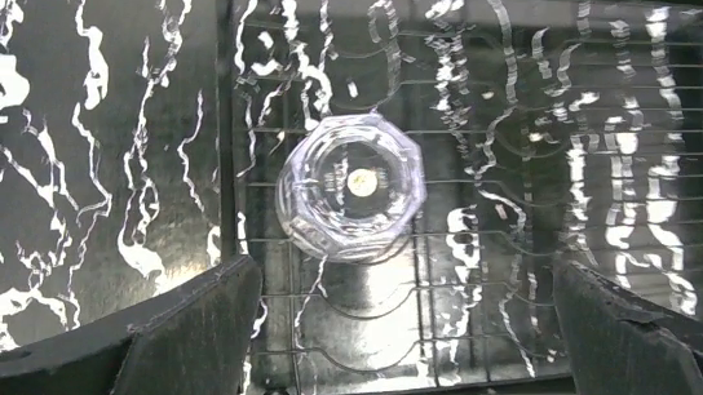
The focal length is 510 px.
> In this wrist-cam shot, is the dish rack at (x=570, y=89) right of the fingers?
yes
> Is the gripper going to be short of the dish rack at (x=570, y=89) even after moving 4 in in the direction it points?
yes
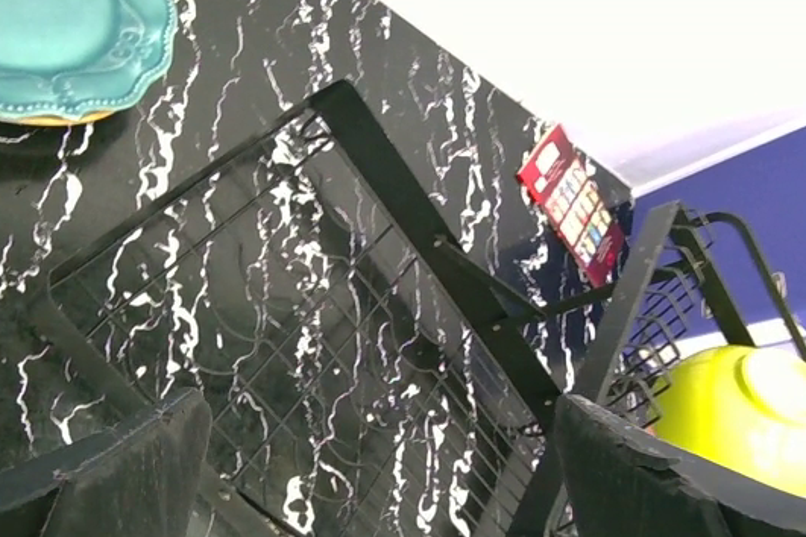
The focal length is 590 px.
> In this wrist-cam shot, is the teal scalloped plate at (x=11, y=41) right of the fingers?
no
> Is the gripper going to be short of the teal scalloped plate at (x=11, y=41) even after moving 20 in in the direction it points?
no
